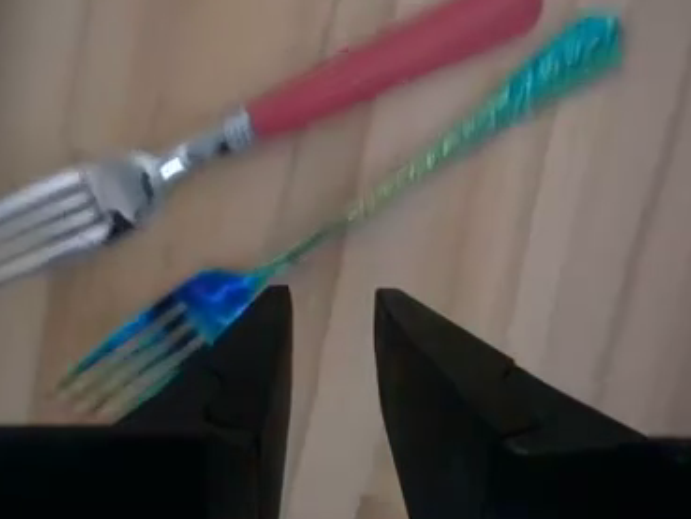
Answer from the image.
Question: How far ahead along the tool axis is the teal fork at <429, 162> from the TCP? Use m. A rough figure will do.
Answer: Approx. 0.09 m

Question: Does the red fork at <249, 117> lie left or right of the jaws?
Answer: Left

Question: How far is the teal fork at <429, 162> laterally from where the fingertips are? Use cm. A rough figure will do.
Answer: Right by 3 cm

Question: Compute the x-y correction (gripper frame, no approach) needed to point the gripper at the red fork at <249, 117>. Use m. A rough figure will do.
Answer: Left by 0.02 m / up by 0.02 m

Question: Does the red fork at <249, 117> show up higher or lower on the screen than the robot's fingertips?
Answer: Higher

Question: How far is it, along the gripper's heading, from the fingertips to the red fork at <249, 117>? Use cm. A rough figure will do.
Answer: Approx. 8 cm

